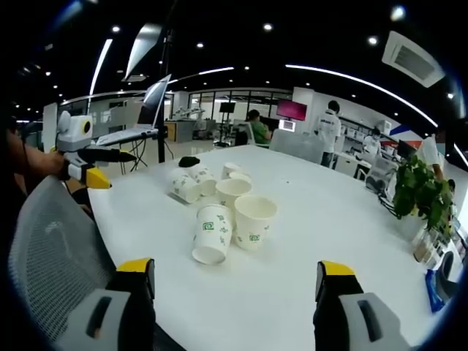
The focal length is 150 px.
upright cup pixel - 254,219
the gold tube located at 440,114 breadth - not in frame
